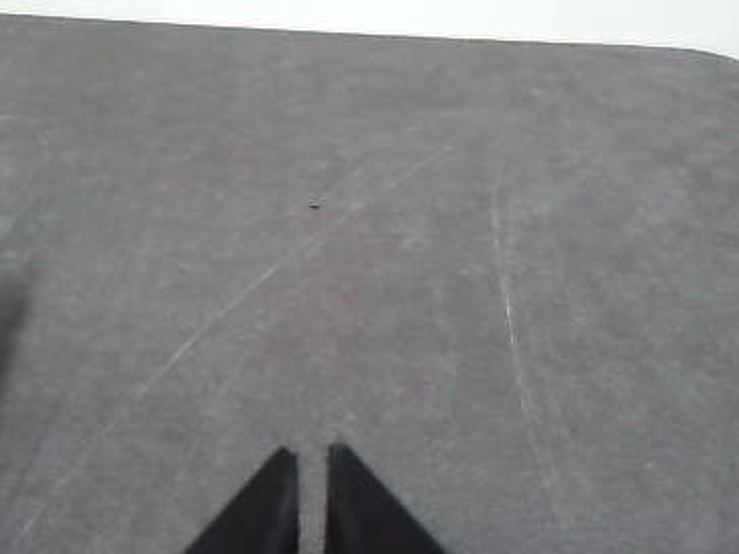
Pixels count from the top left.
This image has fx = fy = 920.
> In terms of depth, which comes first from the camera: pixel (x=247, y=526) or pixel (x=652, y=155)?
pixel (x=247, y=526)
> Give the 3D distance separating pixel (x=542, y=56) and pixel (x=212, y=296). Answer in inches. Digits only.
16.7
> Do you think pixel (x=664, y=337) or pixel (x=7, y=25) is closer to the camera?
pixel (x=664, y=337)
> How far from the camera would you say pixel (x=542, y=56) is? Answer in inches. Digits only.
28.1
> Tell me the distance between the camera and pixel (x=365, y=453). Answer in inches. Digits only.
12.3
> Compute the depth of pixel (x=212, y=296) in camera coordinates. Answer in inches. Digits only.
15.0
> Give me the direct distance from pixel (x=664, y=337) to pixel (x=247, y=526). Answer in inches. Digits only.
12.9
